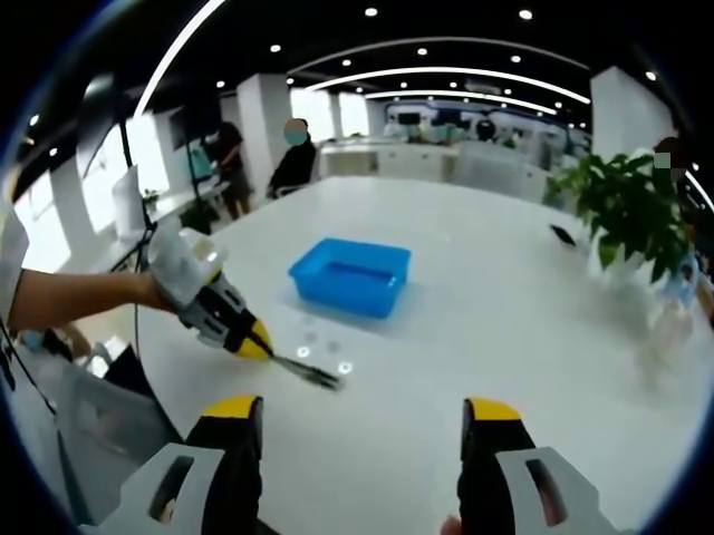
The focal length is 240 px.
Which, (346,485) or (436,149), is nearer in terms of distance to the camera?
(346,485)

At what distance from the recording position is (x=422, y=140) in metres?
4.735

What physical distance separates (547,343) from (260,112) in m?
4.164

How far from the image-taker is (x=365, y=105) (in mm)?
5136

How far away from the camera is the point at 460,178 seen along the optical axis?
55.19 inches

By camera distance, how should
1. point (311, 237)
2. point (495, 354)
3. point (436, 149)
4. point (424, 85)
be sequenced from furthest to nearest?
1. point (424, 85)
2. point (436, 149)
3. point (311, 237)
4. point (495, 354)

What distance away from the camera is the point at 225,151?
1.859 meters

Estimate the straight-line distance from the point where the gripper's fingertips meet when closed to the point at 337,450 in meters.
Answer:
0.132

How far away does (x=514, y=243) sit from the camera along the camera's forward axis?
498 millimetres

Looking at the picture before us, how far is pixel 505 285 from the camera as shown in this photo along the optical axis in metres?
0.377

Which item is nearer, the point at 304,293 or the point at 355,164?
the point at 304,293

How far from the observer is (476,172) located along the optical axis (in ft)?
4.389

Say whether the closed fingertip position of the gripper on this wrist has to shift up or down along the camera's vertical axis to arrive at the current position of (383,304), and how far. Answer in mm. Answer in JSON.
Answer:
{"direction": "up", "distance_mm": 32}

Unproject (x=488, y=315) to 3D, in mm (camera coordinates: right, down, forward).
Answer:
(197, 50, 325)

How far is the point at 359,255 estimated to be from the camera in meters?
0.432

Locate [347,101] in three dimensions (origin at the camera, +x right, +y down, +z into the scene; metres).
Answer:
(-0.329, -4.757, 4.846)

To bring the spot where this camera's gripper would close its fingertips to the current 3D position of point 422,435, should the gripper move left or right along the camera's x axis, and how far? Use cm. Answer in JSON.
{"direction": "right", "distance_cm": 6.0}

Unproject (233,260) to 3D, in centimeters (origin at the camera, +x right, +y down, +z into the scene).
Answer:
(-31.6, -5.8, 53.1)

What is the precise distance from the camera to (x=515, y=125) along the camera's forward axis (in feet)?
11.239

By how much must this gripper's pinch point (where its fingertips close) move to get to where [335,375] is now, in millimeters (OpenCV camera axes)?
(-34, 50, 147)

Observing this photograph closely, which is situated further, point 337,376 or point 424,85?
point 424,85

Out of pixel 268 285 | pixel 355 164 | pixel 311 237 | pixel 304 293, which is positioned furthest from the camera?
pixel 355 164

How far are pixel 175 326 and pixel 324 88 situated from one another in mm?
6183

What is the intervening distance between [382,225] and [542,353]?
18.81 inches

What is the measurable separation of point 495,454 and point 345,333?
0.881ft

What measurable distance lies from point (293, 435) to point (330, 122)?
6289mm

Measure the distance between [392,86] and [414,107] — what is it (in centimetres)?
85.9
